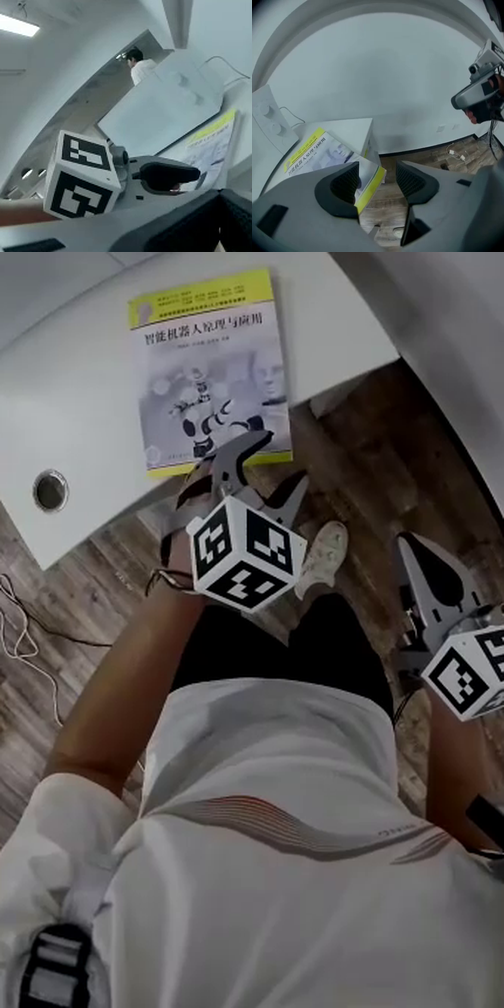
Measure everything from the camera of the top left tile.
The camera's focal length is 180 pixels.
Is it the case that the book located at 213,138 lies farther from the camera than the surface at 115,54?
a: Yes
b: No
b
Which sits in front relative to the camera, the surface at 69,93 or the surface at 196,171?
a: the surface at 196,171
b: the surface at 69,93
a
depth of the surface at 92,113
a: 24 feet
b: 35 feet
a
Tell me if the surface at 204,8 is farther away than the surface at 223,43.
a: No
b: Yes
a
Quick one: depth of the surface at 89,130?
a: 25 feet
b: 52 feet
a
